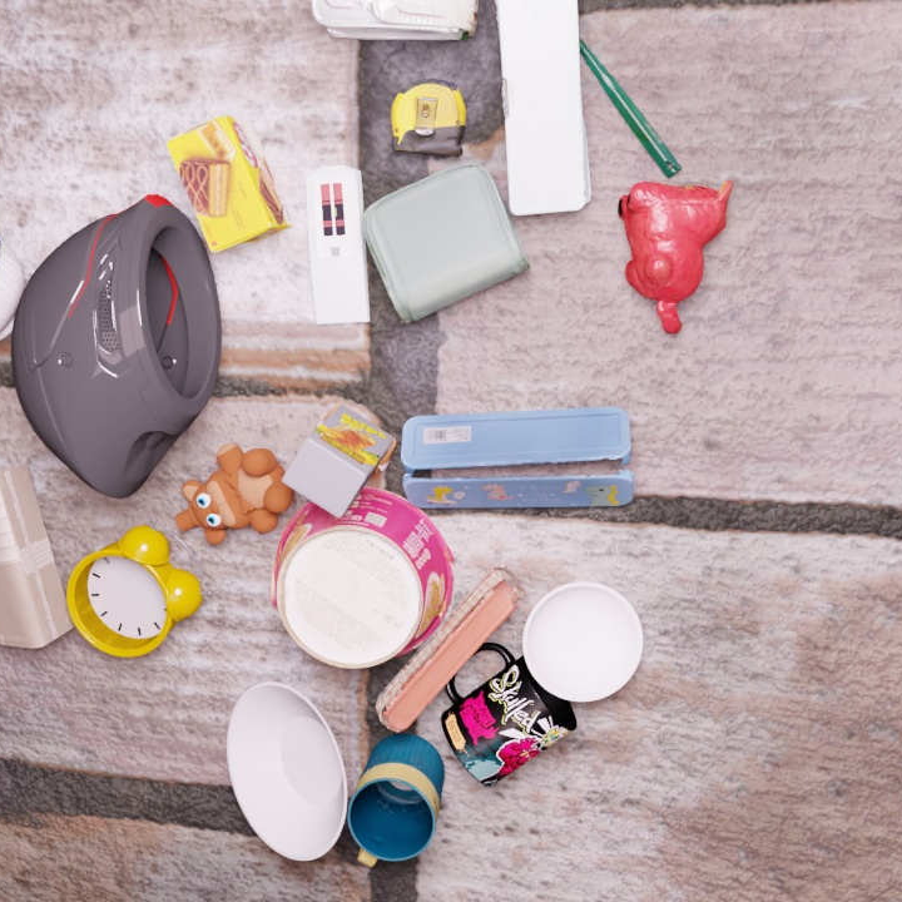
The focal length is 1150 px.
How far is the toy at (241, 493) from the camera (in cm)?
110.4
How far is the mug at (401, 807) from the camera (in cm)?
111.0
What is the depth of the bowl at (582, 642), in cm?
106.9
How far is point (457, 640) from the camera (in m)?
1.06
